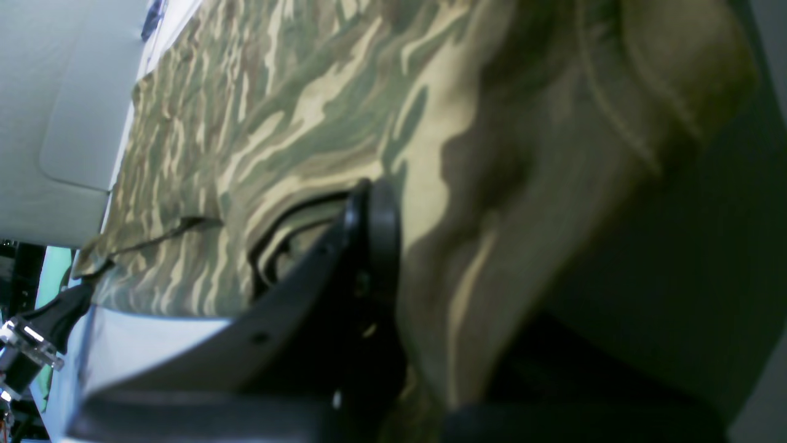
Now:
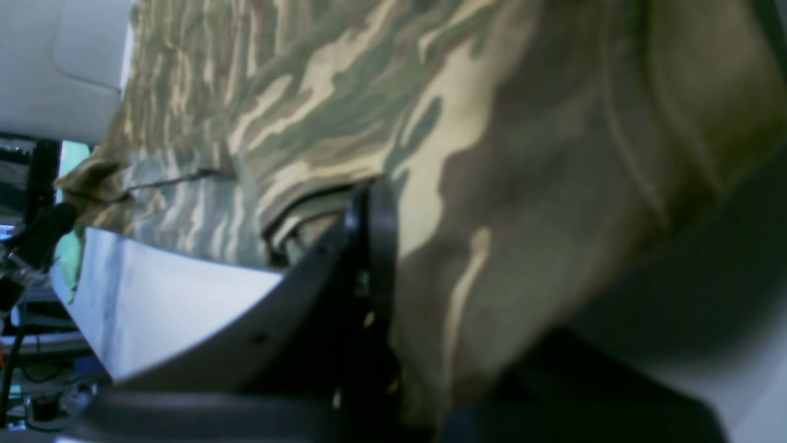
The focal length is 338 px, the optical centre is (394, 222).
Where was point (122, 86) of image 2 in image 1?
[107, 187]
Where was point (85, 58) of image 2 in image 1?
[72, 163]
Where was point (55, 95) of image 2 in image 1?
[36, 201]
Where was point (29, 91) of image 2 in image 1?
[9, 200]
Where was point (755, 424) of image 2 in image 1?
out of view
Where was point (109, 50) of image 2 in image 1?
[97, 153]
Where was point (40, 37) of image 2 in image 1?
[27, 147]
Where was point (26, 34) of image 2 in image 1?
[12, 144]
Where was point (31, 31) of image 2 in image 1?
[18, 142]
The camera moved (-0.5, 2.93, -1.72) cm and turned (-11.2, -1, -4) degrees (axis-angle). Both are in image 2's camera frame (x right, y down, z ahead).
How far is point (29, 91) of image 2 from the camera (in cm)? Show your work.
Same point in image 1: (9, 200)
Lens distortion: too large to triangulate
Estimated depth ≈ 49.3 cm
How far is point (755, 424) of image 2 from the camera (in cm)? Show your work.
Same point in image 1: out of view, so can't triangulate
Estimated depth ≈ 7.5 cm
